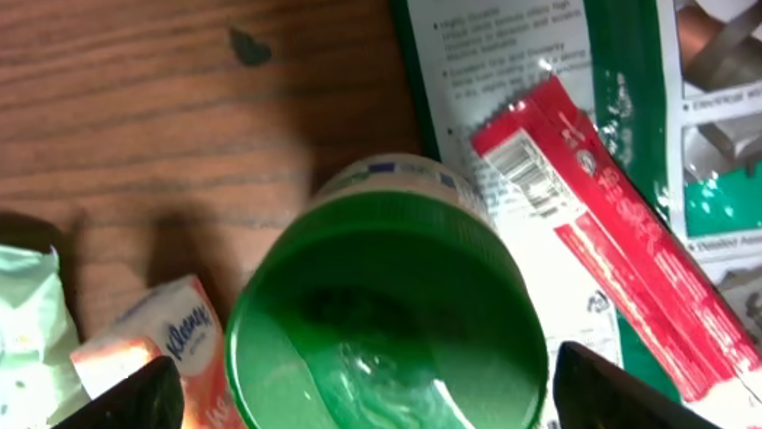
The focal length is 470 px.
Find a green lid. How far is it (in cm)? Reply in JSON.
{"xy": [383, 345], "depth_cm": 9.0}
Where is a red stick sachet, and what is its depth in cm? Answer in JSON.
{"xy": [623, 236], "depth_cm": 14.9}
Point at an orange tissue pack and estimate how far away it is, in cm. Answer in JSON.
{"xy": [210, 393], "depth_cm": 15.5}
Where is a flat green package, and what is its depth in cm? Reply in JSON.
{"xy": [594, 105], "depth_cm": 14.6}
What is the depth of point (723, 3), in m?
0.136
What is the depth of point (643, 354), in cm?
17.1
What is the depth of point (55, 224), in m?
0.180
